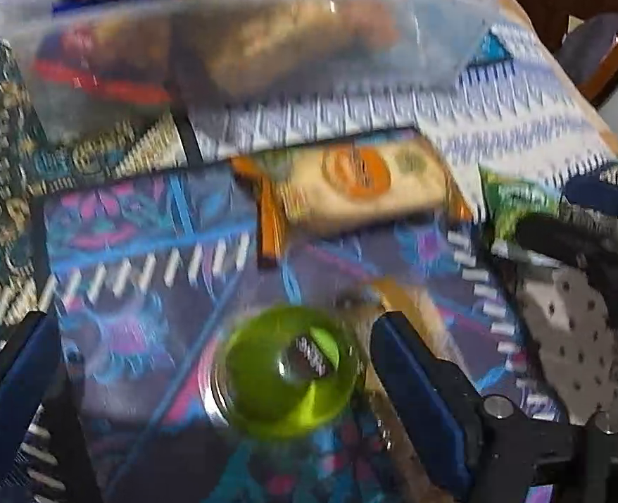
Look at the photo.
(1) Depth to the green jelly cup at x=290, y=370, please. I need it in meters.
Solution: 0.125 meters
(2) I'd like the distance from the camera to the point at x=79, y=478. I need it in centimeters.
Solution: 12.1 centimeters
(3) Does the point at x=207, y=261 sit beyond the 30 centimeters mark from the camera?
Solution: No
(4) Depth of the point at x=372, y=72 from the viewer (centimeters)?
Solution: 22.6 centimeters
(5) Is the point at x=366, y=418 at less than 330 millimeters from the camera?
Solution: Yes
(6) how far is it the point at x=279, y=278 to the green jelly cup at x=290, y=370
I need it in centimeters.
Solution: 5.6 centimeters
